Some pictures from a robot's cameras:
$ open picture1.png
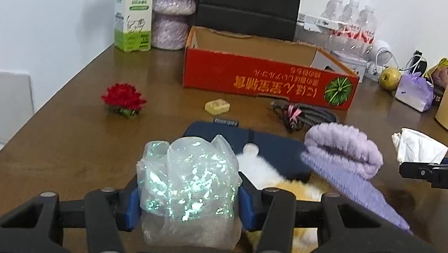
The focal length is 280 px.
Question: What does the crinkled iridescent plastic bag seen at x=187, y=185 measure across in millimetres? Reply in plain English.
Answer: The crinkled iridescent plastic bag seen at x=187, y=185 measures 44 millimeters across.

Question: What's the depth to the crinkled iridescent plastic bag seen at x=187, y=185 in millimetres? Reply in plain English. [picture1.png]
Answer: The crinkled iridescent plastic bag seen at x=187, y=185 has a depth from the camera of 116 millimeters.

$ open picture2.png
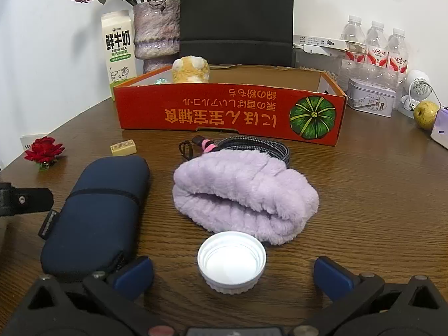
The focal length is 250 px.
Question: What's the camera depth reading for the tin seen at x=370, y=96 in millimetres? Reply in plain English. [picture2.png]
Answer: The tin seen at x=370, y=96 sits 431 millimeters from the camera.

